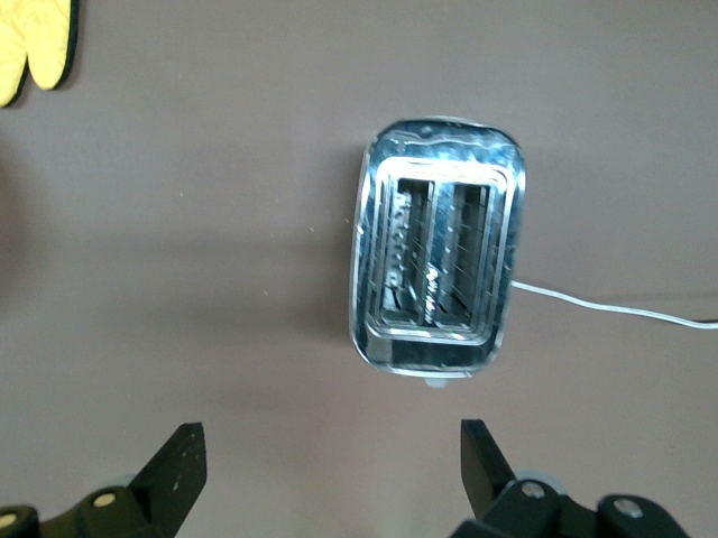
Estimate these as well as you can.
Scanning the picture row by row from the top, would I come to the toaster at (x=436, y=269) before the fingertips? Yes.
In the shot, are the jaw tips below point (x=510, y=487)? No.
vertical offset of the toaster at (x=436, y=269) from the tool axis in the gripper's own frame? Up: 1.2 inches.
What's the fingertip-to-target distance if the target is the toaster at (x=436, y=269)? ~10.6 inches.
